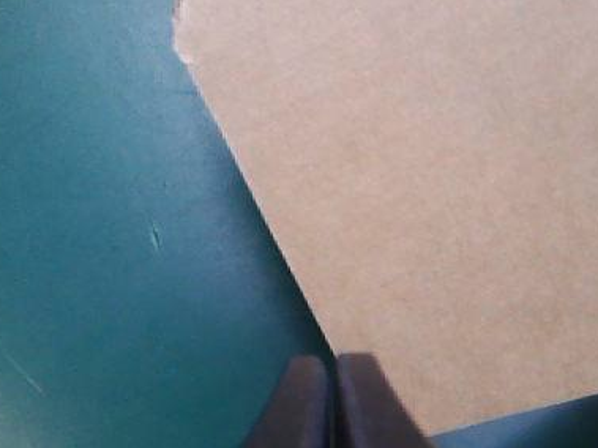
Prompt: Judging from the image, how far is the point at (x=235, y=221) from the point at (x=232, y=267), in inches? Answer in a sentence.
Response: The segment joining the point at (x=235, y=221) and the point at (x=232, y=267) has a length of 0.6 inches.

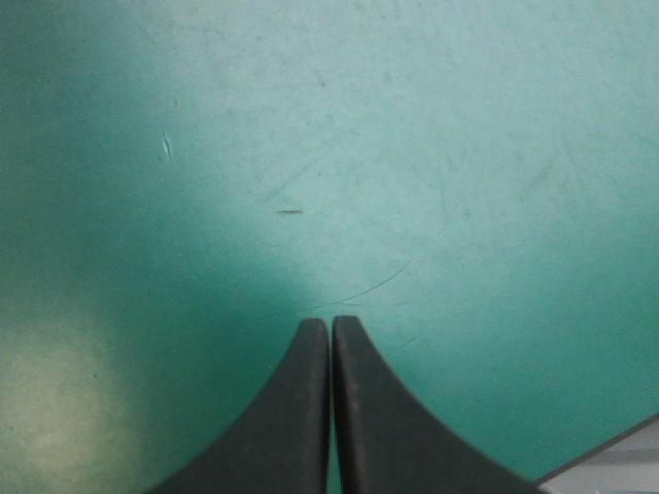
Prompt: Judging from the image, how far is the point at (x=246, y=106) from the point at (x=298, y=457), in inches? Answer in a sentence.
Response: The segment joining the point at (x=246, y=106) and the point at (x=298, y=457) has a length of 5.9 inches.

